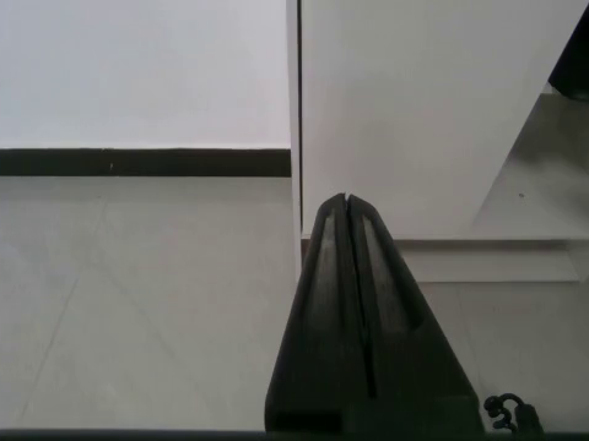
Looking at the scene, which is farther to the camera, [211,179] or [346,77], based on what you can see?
[211,179]

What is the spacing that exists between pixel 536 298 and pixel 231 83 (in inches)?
27.40

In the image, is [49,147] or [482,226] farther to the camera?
[49,147]

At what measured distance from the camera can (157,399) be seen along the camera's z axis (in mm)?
615

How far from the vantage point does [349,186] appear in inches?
20.85

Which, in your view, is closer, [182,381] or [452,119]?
[452,119]

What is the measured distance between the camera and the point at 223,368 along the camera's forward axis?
64.4cm

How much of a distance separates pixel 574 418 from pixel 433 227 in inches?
14.87

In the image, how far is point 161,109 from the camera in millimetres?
769

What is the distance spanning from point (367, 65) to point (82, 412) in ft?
2.08

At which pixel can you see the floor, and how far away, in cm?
(107, 305), 71.3 cm

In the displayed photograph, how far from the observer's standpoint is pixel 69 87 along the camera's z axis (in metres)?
0.74

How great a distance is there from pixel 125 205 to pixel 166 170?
0.358ft

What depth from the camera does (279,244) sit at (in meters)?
0.78

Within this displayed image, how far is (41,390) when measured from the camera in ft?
2.06

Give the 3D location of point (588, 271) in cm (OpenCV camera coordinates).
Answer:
(55.0, 9.5, 71.0)

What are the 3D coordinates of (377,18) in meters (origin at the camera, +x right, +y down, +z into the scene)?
(0.077, -0.188, 0.366)

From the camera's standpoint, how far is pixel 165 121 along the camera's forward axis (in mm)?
790
